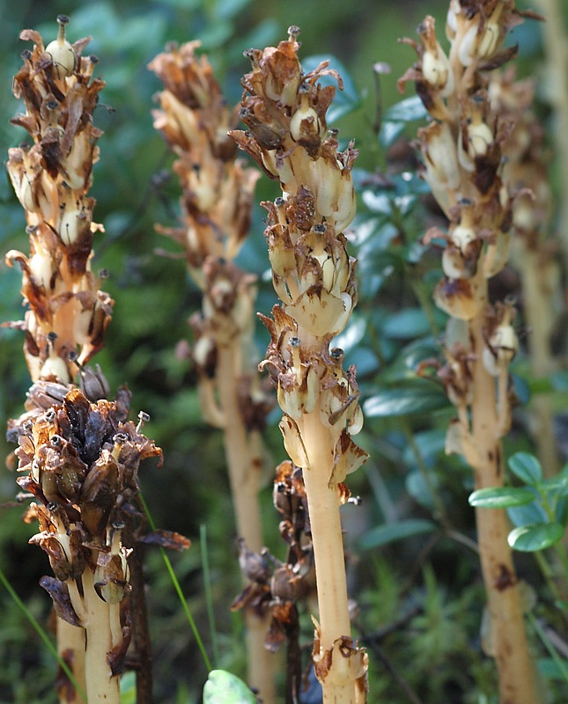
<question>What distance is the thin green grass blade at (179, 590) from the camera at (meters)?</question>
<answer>Approx. 0.256m.</answer>
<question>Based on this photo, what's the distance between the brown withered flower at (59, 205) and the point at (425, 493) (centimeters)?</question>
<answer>Approx. 14.6cm.</answer>
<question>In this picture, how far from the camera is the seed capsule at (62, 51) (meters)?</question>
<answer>Approx. 0.253m.</answer>
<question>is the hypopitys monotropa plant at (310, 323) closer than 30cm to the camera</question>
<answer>Yep.</answer>
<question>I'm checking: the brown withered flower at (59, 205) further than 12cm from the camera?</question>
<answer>Yep.</answer>
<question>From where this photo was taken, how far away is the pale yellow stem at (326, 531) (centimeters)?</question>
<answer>Approx. 24.0cm.</answer>
